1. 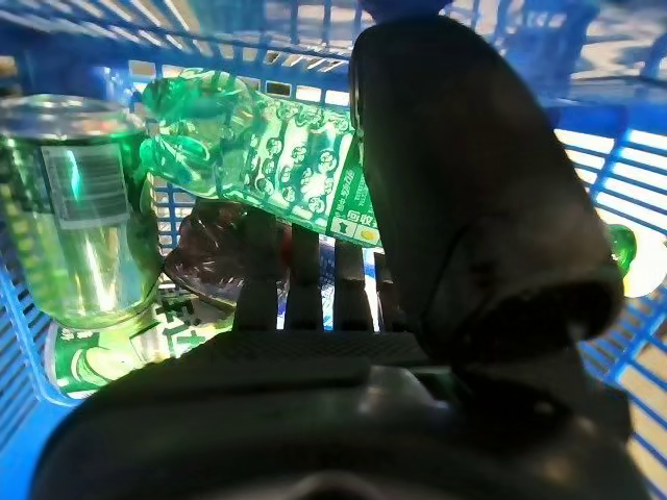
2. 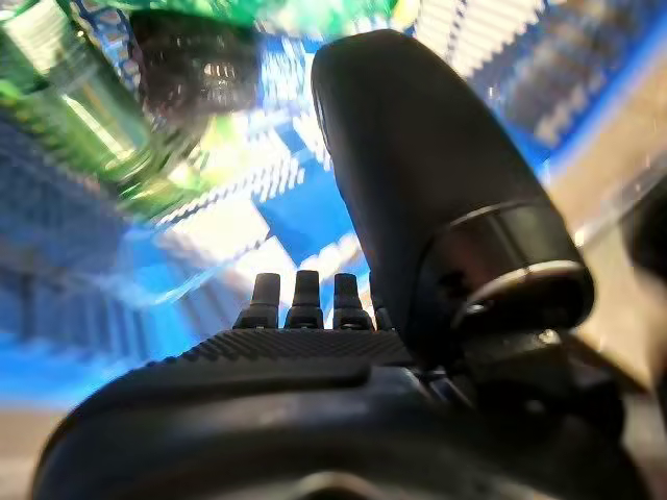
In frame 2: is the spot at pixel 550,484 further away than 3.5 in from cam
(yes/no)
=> No.
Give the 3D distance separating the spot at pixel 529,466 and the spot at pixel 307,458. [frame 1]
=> 1 in or so.
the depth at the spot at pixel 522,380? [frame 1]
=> 2 in, roughly.
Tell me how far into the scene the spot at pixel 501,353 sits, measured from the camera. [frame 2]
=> I'd say 2 in.
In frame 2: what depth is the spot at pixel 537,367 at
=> Its depth is about 2 in.
